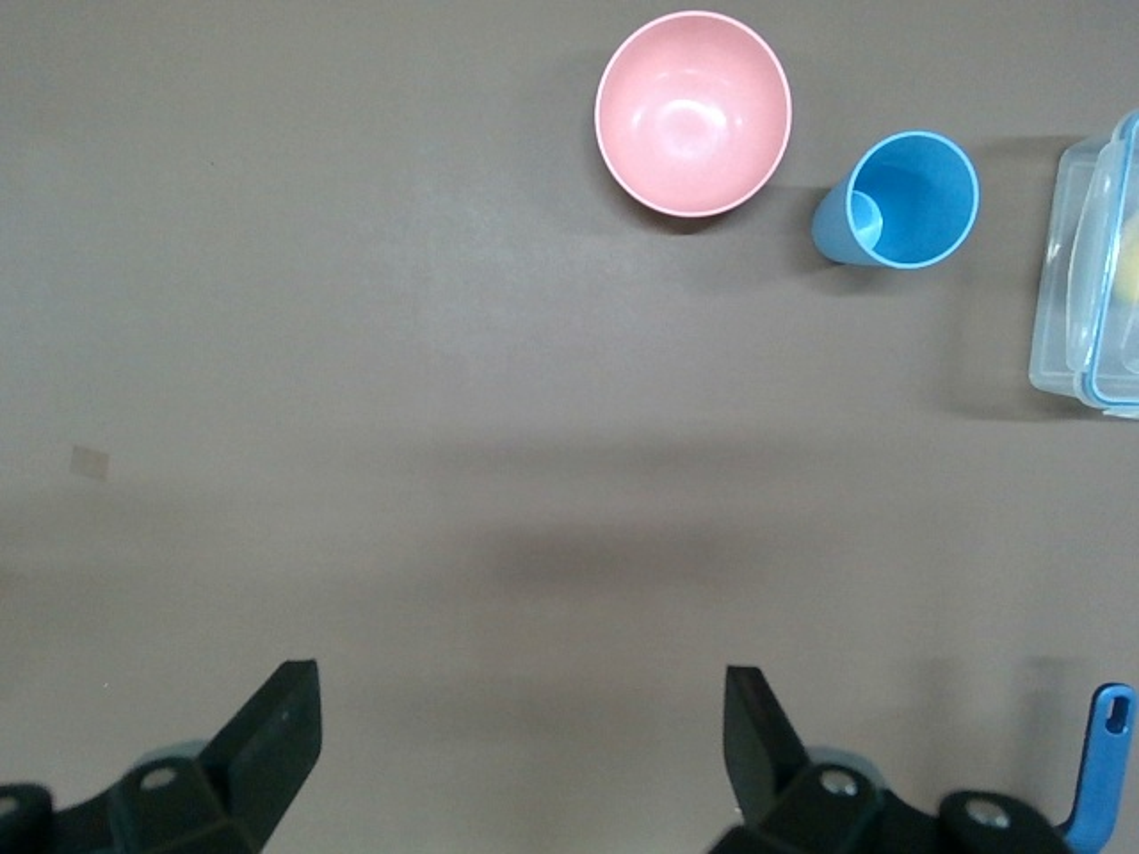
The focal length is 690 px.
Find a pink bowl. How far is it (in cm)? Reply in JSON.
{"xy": [694, 93], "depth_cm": 50.4}
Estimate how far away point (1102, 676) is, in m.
0.581
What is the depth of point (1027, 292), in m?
0.540
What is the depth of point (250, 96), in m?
0.521
